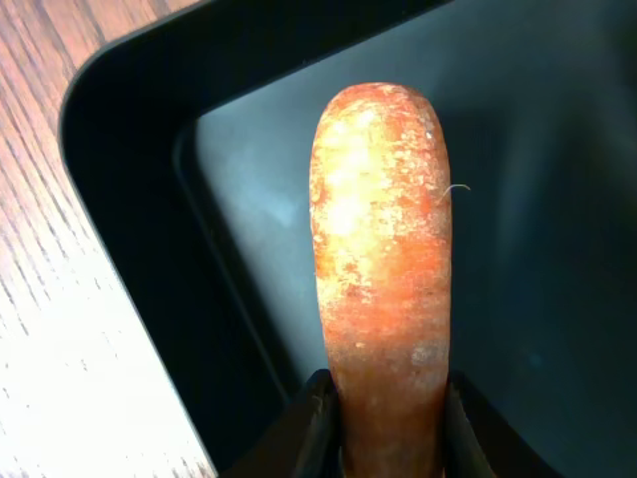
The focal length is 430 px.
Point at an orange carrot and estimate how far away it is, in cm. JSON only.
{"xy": [381, 226], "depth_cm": 7.4}
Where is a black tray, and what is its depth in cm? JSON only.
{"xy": [593, 266], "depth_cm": 14.7}
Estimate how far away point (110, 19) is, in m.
0.140
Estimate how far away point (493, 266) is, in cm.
14.7
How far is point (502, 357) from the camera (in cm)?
15.0
